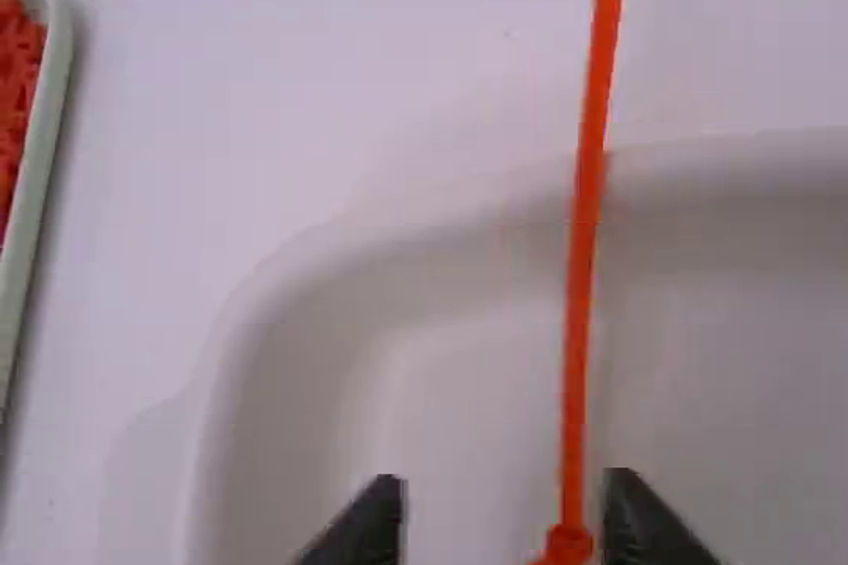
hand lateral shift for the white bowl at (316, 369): 51 millimeters left.
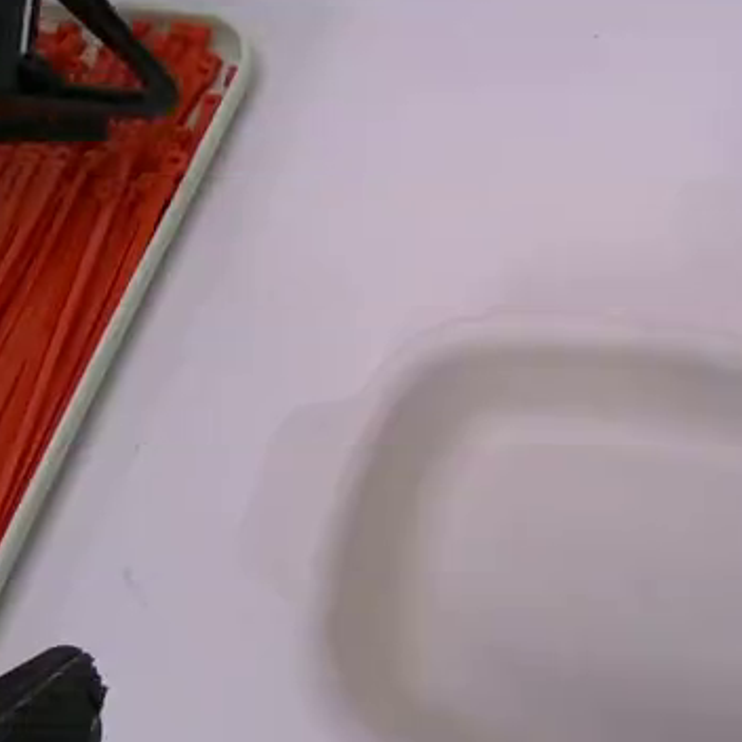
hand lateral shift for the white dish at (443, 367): 16 millimeters left.
